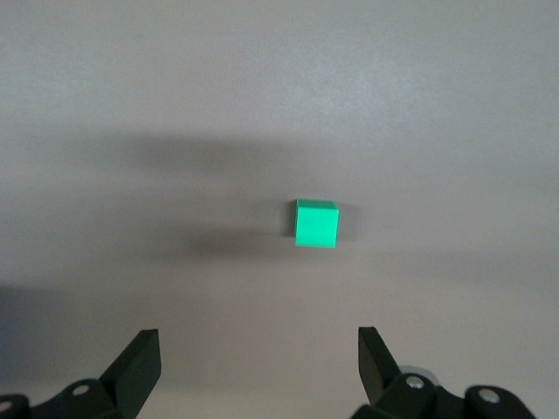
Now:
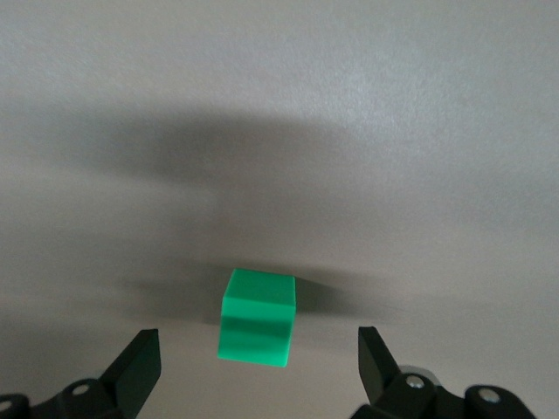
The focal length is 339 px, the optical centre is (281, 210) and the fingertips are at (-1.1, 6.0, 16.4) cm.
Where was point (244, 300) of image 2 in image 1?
[309, 208]
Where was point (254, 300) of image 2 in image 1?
[318, 208]
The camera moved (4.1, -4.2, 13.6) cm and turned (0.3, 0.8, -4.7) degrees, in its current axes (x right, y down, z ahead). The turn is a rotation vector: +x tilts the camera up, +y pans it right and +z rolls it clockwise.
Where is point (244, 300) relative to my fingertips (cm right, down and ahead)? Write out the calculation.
Same point in image 1: (309, 208)
Lens distortion: small
Corrected for the turn = (309, 208) rotated by (-0.3, -0.8, 4.7) degrees = (304, 212)
Parallax in y = 212 - 300 = -88 px
Pixels from centre = 212 - 210 = 2 px
Depth = (focal length * move down - pixels from centre * move ahead) / parallax = (339 * (-4.2) - 2 * 13.6) / (-88) = (-1423.8 - 27.2) / (-88) = -1451 / (-88) = 16.5 cm
Right of the camera = (x - centre x) * depth / focal length = (244 - 281) * 16.5 / 339 = -1.8 cm
Down from the camera = (y - centre y) * depth / focal length = (300 - 210) * 16.5 / 339 = 4.4 cm
Offset = (right, down, depth) - fingertips = (-1.8, 4.4, 16.5) - (-1.1, 6.0, 16.4) = (-0.7, -1.6, 0.1) cm
Between the fingers? maybe
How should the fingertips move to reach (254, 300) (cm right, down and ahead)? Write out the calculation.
Same point in image 1: (318, 208)
Lens distortion: small
Corrected for the turn = (318, 208) rotated by (-0.3, -0.8, 4.7) degrees = (313, 213)
Parallax in y = 213 - 300 = -87 px
Pixels from centre = 213 - 210 = 3 px
Depth = (focal length * move down - pixels from centre * move ahead) / parallax = (339 * (-4.2) - 3 * 13.6) / (-87) = (-1423.8 - 40.8) / (-87) = -1464.6 / (-87) = 16.8 cm
Right of the camera = (x - centre x) * depth / focal length = (254 - 281) * 16.8 / 339 = -1.3 cm
Down from the camera = (y - centre y) * depth / focal length = (300 - 210) * 16.8 / 339 = 4.5 cm
Offset = (right, down, depth) - fingertips = (-1.3, 4.5, 16.8) - (-1.1, 6.0, 16.4) = (-0.2, -1.5, 0.4) cm
Between the fingers? maybe
